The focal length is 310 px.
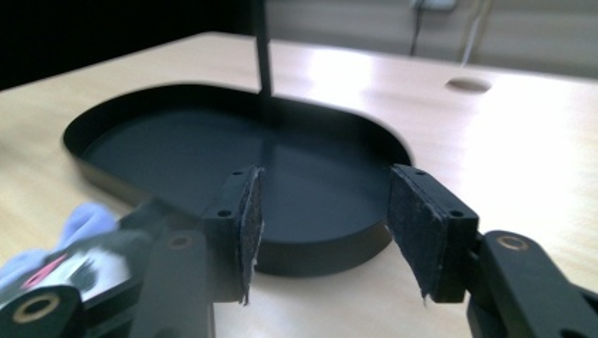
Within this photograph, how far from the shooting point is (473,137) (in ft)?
0.940

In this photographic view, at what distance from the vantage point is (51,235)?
7.81 inches

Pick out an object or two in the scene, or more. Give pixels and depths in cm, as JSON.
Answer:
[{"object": "tray", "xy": [212, 141], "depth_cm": 28.8}, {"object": "toy", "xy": [69, 238], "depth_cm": 13.3}]

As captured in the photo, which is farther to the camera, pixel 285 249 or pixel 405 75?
pixel 405 75

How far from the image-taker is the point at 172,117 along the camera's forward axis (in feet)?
1.094

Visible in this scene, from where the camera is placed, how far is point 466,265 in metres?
0.068

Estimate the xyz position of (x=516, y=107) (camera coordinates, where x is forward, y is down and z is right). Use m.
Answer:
(0.333, -0.067, 0.239)

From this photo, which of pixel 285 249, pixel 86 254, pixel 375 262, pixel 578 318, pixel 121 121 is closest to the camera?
pixel 578 318

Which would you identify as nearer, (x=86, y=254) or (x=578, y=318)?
(x=578, y=318)

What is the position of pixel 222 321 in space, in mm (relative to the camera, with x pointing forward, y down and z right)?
(150, 75, -37)

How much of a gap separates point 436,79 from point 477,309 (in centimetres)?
40.4

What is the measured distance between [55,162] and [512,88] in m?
0.499

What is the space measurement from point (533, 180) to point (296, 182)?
180 millimetres

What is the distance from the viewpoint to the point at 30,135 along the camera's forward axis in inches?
12.18

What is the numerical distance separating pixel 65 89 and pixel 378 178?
440 mm

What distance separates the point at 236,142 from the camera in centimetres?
28.2

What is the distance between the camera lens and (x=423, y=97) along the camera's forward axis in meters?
0.364

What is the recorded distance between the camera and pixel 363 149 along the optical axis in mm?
262
